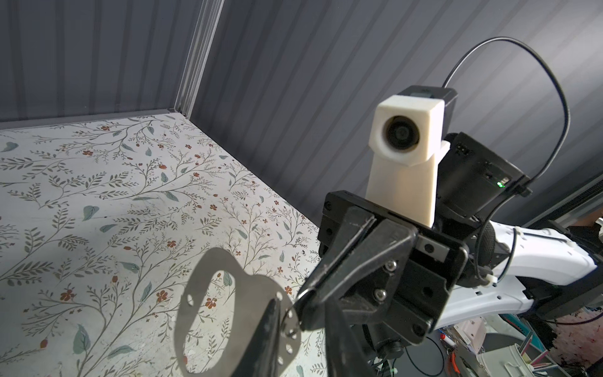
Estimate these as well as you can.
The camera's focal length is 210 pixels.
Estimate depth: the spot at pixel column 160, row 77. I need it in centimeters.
61.0 cm
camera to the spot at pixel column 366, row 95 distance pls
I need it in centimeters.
55.2 cm
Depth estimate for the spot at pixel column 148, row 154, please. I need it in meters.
0.504 m
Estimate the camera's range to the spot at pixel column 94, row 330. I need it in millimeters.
268 mm
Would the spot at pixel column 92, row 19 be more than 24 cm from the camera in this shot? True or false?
true
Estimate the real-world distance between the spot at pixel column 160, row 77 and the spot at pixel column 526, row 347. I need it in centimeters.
131.3 cm
